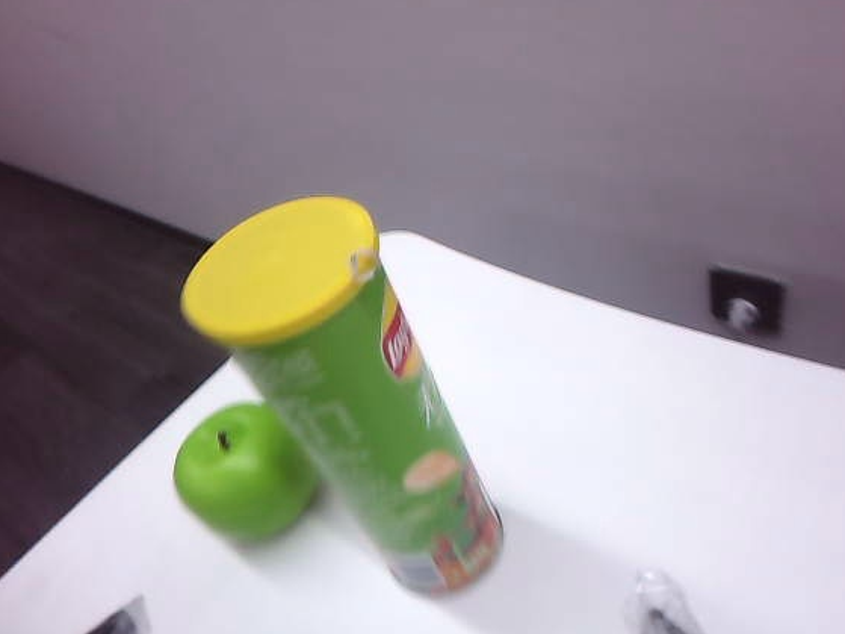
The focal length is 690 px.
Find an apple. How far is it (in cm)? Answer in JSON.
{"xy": [244, 475], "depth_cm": 37.4}
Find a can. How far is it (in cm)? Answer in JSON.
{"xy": [290, 289], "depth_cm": 22.7}
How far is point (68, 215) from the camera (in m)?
2.347
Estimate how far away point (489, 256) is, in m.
1.143
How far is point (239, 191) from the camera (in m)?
1.579
